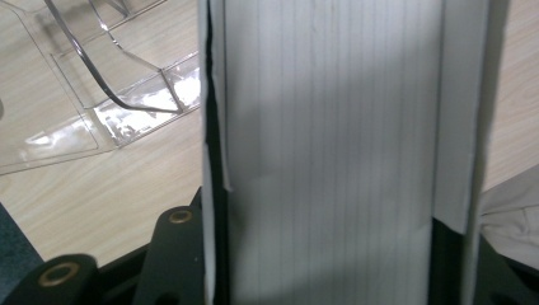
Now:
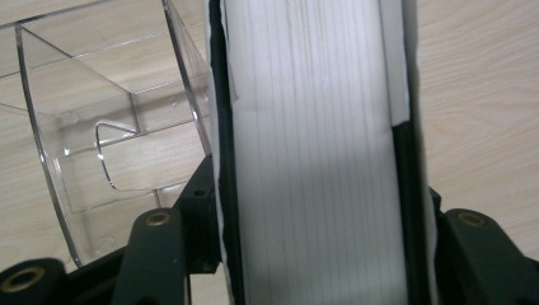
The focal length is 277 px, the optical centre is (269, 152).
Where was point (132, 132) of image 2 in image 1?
[116, 15]
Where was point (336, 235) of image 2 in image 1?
out of view
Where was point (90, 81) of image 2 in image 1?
out of view
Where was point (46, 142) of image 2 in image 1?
[32, 46]
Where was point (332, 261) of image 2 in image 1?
out of view
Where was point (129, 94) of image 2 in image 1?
out of view
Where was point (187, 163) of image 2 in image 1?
[180, 33]
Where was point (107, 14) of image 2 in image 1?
out of view
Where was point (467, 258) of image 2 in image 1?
on the gripper
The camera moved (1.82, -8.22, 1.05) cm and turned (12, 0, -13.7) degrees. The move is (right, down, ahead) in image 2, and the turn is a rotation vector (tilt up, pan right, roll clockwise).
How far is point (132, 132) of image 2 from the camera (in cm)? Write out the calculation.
In image 1: (116, 15)
Lens distortion: small
Corrected for the turn = (116, 15) rotated by (-12, 0, 13.7) degrees = (156, 52)
Parallax in y = 52 - 132 = -80 px
Pixels from centre = 52 - 152 = -100 px
Depth = (focal length × move down - pixels from centre × move ahead) / parallax = (277 × (-8.22) - (-100) × 1.05) / (-80) = (-2276.94 - (-105)) / (-80) = -2171.94 / (-80) = 27.1 cm
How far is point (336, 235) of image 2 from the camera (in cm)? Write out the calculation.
In image 1: out of view, so can't triangulate
Depth by eye ≈ 6.7 cm
